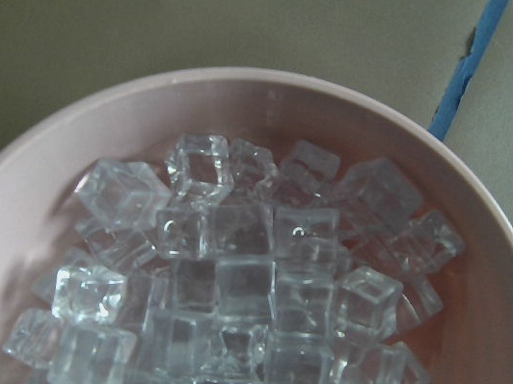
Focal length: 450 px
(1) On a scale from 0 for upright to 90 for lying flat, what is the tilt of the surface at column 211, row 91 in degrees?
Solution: approximately 11 degrees
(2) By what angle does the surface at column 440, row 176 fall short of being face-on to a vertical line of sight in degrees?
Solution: approximately 79 degrees
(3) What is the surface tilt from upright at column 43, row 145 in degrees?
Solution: approximately 11 degrees
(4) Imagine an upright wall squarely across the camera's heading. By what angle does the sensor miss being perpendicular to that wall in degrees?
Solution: approximately 2 degrees
